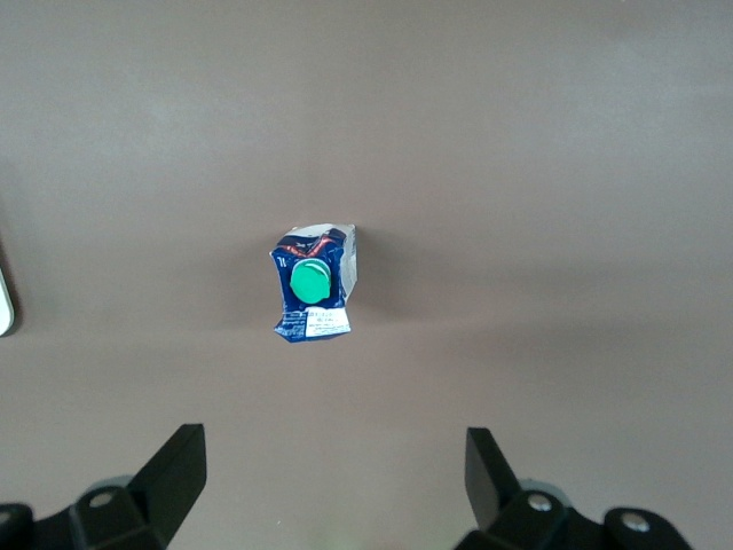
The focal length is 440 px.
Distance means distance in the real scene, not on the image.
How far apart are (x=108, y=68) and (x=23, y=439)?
496mm

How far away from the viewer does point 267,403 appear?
1.917ft

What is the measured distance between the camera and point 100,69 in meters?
0.494

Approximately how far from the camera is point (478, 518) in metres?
0.135

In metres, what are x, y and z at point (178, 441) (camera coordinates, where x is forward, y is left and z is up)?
(0.134, 0.058, -0.050)

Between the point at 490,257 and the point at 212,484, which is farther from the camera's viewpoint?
the point at 212,484

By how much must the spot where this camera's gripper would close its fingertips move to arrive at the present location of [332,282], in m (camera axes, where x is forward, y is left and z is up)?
(0.187, 0.018, 0.055)

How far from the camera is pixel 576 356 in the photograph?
1.879 ft

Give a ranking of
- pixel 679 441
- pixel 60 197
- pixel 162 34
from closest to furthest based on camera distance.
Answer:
pixel 162 34
pixel 60 197
pixel 679 441

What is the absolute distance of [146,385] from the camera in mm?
578

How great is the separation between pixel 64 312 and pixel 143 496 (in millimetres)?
550

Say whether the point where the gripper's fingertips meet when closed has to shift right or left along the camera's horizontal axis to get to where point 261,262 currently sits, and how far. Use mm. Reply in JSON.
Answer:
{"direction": "left", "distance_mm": 121}

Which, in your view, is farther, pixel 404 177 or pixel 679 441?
pixel 679 441

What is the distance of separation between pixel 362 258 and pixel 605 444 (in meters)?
0.420

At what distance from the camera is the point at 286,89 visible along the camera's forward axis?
0.500 m

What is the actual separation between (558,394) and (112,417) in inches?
23.40

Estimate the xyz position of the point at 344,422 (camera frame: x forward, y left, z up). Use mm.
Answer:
(591, 34, -194)

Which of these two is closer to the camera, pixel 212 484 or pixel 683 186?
pixel 683 186

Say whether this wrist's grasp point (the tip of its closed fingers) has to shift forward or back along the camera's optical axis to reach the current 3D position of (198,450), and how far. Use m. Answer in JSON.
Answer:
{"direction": "back", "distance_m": 0.021}

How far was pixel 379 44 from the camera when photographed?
0.490 metres

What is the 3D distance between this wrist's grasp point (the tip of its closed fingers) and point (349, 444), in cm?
46.5

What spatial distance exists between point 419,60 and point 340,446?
1.618ft

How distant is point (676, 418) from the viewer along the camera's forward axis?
1.946 ft

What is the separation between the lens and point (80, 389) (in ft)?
1.897

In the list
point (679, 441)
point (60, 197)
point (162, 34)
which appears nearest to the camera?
point (162, 34)

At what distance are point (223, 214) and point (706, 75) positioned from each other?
579 millimetres

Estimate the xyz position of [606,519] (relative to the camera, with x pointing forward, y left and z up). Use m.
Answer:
(0.099, -0.053, -0.055)
